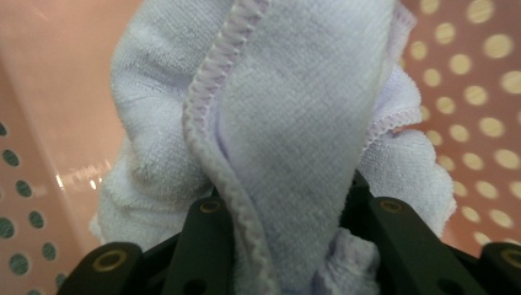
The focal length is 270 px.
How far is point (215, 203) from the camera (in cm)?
7.9
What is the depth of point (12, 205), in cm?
11.1
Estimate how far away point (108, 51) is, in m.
0.15
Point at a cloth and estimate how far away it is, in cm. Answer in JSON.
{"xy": [279, 66], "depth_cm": 6.5}
